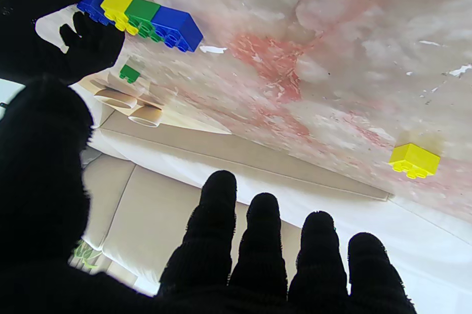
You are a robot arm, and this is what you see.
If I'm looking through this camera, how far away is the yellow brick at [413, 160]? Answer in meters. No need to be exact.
0.26m
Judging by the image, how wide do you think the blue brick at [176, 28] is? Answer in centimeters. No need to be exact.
5cm
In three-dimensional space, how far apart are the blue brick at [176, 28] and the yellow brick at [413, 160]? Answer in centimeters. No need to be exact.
25cm
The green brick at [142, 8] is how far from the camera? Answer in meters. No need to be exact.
0.24m
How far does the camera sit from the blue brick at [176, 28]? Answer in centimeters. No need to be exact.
23cm
